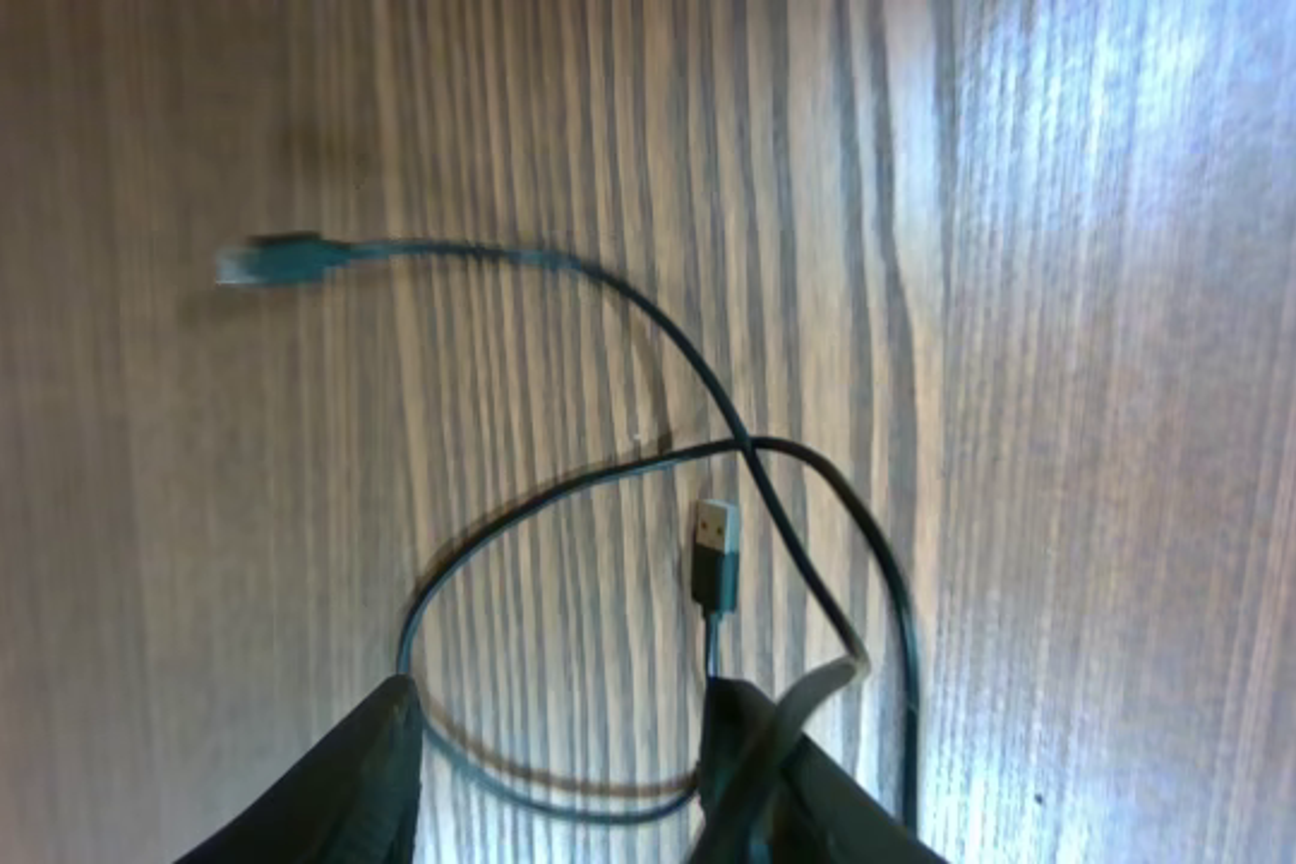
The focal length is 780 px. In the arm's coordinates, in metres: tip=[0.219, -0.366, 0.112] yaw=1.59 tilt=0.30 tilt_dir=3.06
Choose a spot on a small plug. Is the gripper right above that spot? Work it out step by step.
Small plug: pixel (284, 260)
Spot straight below the gripper: (560, 498)
Offset right in the picture: about -0.074 m
Offset up in the picture: about 0.064 m
Picture right, in the arm's axes = (cos(yaw), sin(yaw)) = (cos(1.59), sin(1.59)) = (-0.019, 1.000)
Picture up, in the arm's axes = (-sin(yaw), cos(yaw)) = (-1.000, -0.019)
Move = offset right * picture right + offset up * picture up = -0.074 * (-0.019, 1.000) + 0.064 * (-1.000, -0.019) = (-0.063, -0.075) m
Goal = tip + move = (0.219, -0.366) + (-0.063, -0.075) = (0.156, -0.441) m
Distance to move = sqrt((-0.063)^2 + (-0.075)^2) = 0.098 m
Lined up (within 0.02 m)? 0.098 >= 0.02, so no
